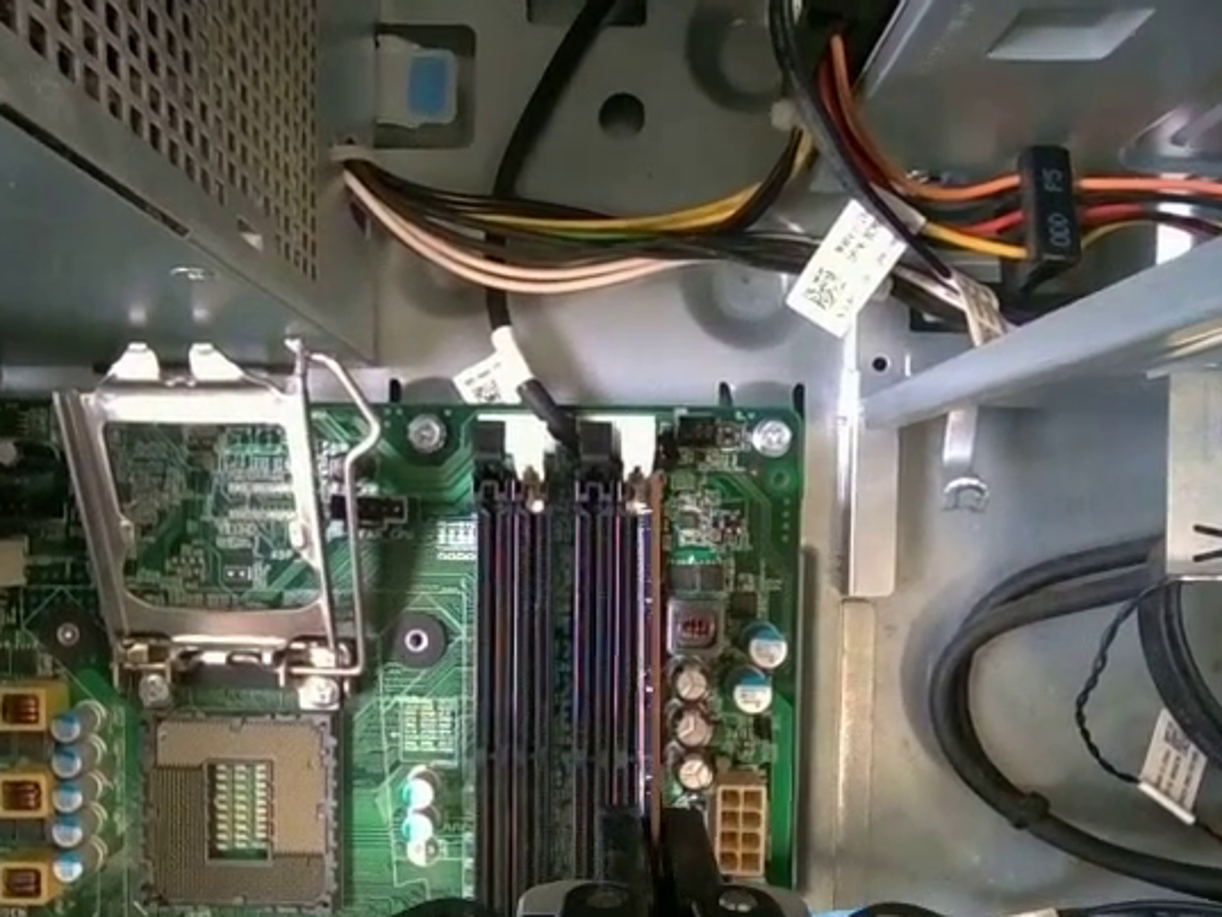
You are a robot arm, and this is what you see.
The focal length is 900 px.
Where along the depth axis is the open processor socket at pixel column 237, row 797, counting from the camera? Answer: ~190 mm
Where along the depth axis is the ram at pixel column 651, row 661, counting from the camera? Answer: ~178 mm
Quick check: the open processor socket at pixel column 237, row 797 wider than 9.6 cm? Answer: No
